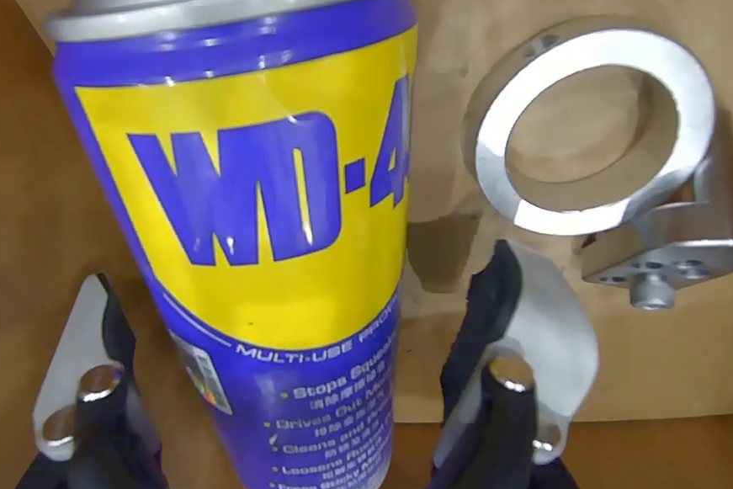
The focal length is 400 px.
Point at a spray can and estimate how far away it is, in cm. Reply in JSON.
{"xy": [236, 42], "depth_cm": 5.0}
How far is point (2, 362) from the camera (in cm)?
9.7
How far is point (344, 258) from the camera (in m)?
0.071
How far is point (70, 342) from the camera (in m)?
0.096
